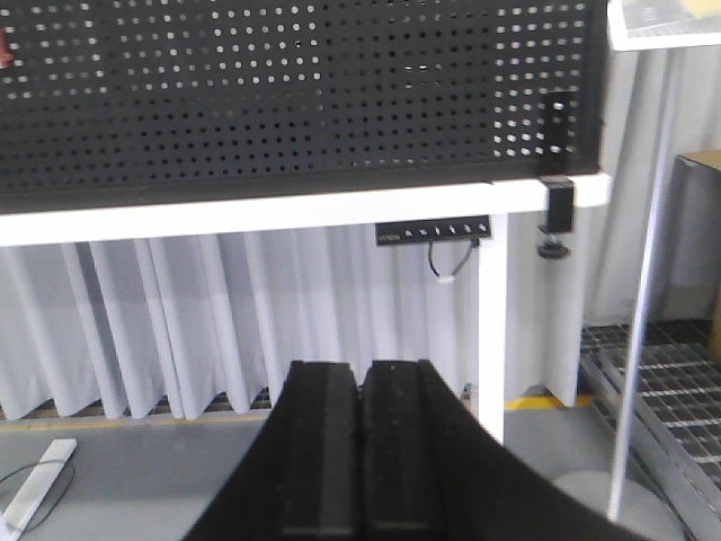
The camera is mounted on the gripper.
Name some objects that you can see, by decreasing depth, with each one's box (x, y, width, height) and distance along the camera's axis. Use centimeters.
- cardboard box: [655, 150, 66, 170]; 159.2 cm
- white curtain: [0, 225, 478, 194]; 146.9 cm
- white power strip: [5, 438, 72, 103]; 140.4 cm
- white curtain: [586, 46, 135, 279]; 137.9 cm
- metal pole: [607, 48, 76, 474]; 83.2 cm
- black control box: [375, 215, 116, 31]; 62.3 cm
- black pegboard: [0, 0, 605, 213]; 60.0 cm

